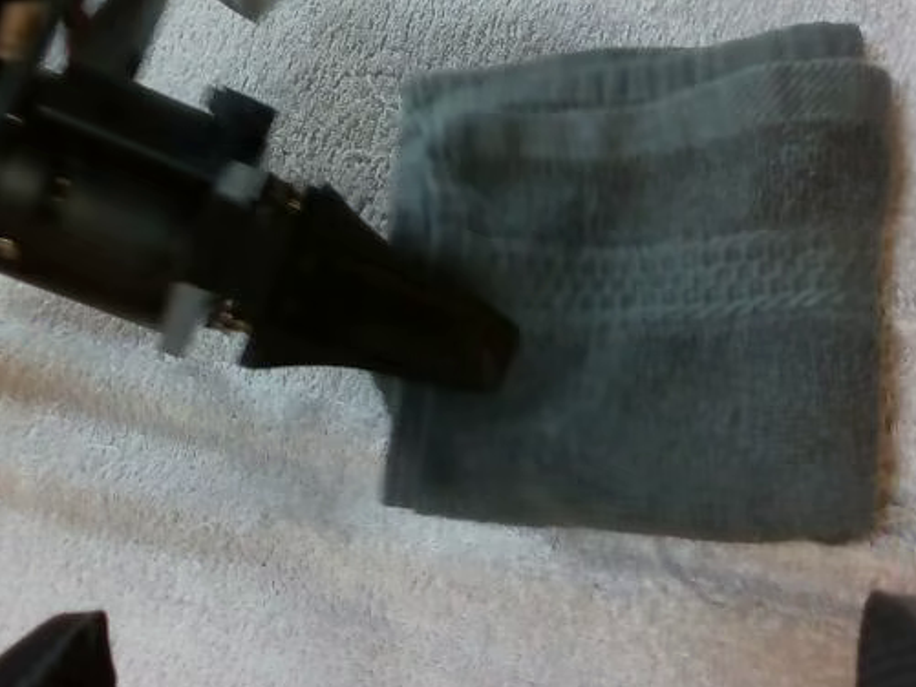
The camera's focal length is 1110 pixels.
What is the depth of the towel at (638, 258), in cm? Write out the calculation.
Physical size ≈ 14.9 cm
Endpoints: (629, 530), (646, 48)
Size in the image = √((646 − 629)² + (530 − 48)²) = 482 px
Depth = focal length × physical size ÷ size in the image = 1110 × 14.9 ÷ 482 = 34.3 cm
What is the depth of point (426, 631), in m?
0.346
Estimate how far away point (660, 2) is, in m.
0.358
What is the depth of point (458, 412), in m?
0.348
